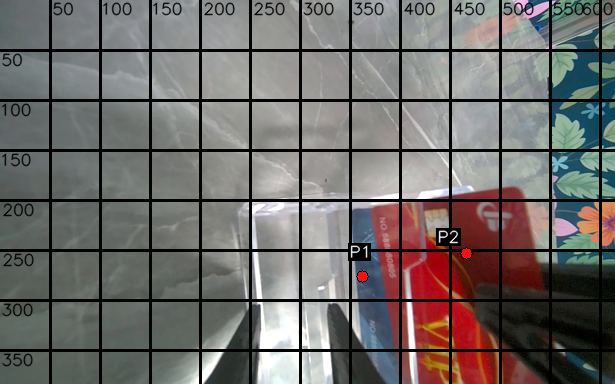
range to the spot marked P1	12 cm
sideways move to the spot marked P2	Right by 7 cm
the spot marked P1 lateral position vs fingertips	Right by 4 cm
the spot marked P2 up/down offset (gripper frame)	Up by 3 cm
